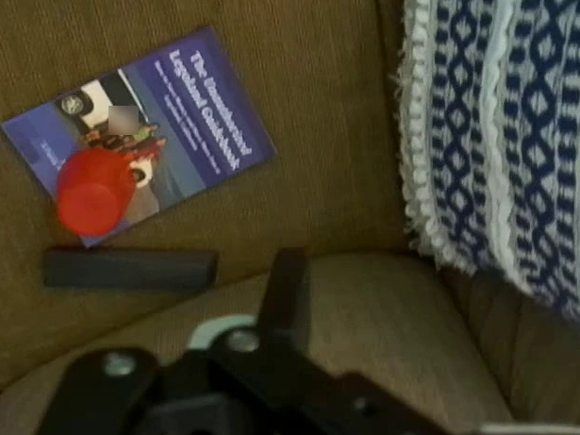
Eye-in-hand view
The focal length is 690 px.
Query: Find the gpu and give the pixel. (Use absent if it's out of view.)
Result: absent
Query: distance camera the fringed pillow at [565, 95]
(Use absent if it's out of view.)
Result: 490 mm
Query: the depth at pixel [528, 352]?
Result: 721 mm
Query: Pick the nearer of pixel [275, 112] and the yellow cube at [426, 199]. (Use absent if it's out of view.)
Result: absent
